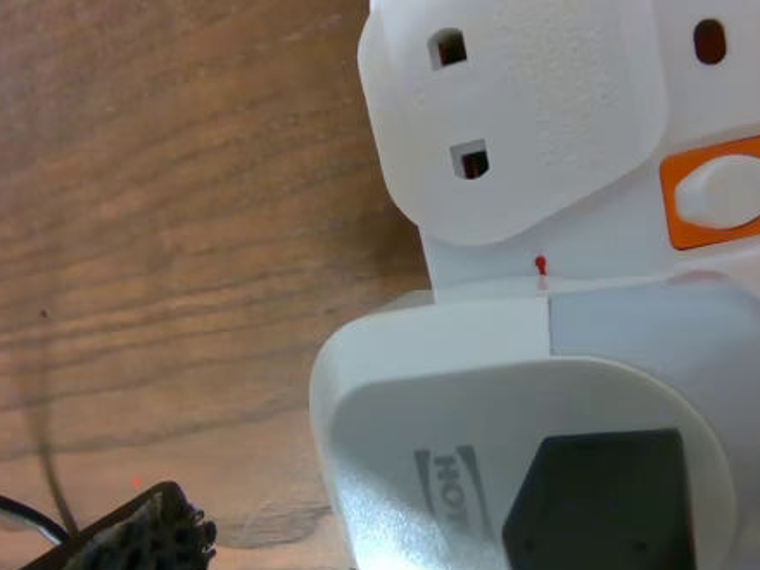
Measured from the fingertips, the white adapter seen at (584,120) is 7 centimetres away.
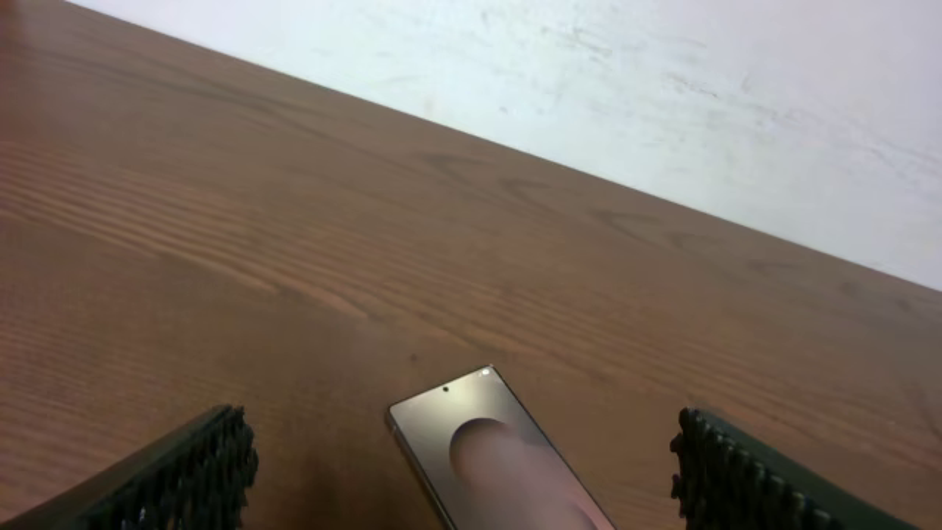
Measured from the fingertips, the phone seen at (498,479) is 17 centimetres away.
